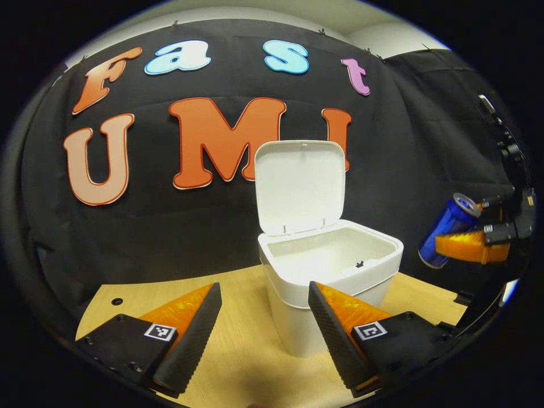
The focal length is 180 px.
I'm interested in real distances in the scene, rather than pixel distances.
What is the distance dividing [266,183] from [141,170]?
37.7 cm

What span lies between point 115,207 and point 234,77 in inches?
23.76

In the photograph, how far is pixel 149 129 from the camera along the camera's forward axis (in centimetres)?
39.2

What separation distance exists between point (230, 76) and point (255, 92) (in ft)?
0.359

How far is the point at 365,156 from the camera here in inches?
27.21

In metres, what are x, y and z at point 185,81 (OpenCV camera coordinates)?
(-0.258, -0.435, 0.393)

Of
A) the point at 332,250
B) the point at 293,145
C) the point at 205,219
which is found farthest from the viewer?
the point at 205,219

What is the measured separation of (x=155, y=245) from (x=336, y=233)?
0.543 metres

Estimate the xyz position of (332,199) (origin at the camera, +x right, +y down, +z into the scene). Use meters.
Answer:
(0.136, -0.013, 0.387)

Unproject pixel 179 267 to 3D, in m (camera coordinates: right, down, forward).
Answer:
(-0.325, 0.257, 0.549)

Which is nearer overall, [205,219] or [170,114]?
[170,114]

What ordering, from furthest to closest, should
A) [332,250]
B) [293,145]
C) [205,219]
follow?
[205,219] > [332,250] > [293,145]

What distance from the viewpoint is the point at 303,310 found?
0.193m

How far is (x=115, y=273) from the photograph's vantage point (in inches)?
17.31

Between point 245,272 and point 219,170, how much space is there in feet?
1.421

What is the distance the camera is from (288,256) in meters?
0.373

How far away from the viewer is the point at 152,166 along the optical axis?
428 mm

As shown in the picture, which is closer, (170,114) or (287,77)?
(170,114)

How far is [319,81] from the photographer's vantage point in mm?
554

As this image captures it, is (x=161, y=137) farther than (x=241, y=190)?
No

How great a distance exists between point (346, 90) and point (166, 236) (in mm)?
963

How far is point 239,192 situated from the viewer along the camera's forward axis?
1.870 feet

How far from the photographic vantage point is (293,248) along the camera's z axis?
0.370 metres
